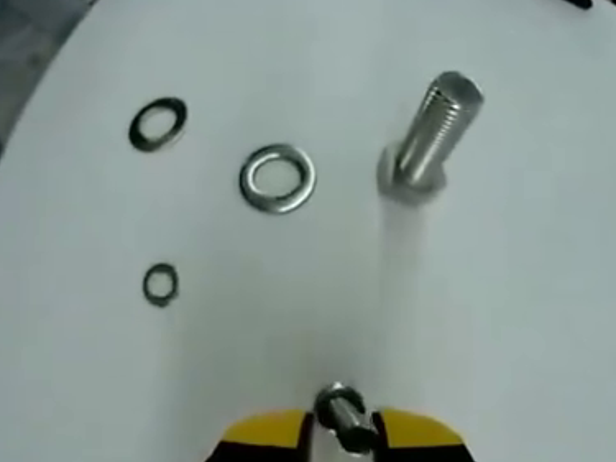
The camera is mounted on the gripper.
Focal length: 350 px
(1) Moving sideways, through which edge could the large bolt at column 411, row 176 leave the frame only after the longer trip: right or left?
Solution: left
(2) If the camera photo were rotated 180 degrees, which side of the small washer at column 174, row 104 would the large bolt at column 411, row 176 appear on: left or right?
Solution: left
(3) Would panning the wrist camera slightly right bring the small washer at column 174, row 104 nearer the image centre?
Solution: no
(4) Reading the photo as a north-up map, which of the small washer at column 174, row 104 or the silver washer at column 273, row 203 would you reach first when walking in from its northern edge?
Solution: the small washer
